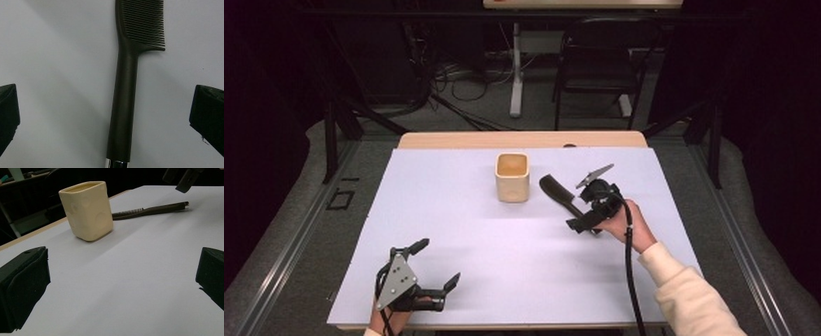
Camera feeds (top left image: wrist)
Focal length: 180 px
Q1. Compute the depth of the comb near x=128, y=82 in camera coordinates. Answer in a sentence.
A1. The range from the camera to the comb near x=128, y=82 is 15.2 centimetres.

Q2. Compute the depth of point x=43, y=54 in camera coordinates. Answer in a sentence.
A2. The range from the camera to point x=43, y=54 is 16.5 centimetres.

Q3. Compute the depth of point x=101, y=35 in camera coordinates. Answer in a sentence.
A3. The range from the camera to point x=101, y=35 is 17.8 centimetres.

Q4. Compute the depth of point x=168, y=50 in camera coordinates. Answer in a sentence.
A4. The range from the camera to point x=168, y=50 is 18.5 centimetres.

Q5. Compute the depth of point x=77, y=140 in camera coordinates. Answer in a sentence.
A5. The range from the camera to point x=77, y=140 is 15.2 centimetres.

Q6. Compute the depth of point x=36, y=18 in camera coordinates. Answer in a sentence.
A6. The range from the camera to point x=36, y=18 is 17.2 centimetres.

